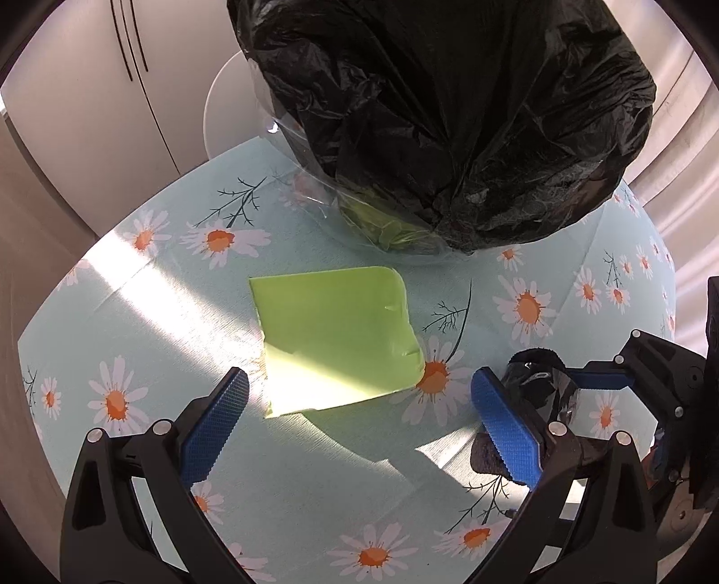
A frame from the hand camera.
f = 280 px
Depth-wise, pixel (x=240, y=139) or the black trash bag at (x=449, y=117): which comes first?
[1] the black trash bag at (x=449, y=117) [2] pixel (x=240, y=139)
1

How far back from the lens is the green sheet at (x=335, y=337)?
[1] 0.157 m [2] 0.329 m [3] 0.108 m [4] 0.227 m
1

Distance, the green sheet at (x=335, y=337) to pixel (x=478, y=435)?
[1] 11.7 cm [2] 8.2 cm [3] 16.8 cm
1

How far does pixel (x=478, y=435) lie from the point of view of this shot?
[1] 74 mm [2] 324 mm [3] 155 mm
3

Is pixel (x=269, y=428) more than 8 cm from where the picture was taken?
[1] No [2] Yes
2

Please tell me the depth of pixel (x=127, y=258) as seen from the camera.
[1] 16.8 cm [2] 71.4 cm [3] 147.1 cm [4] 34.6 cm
1

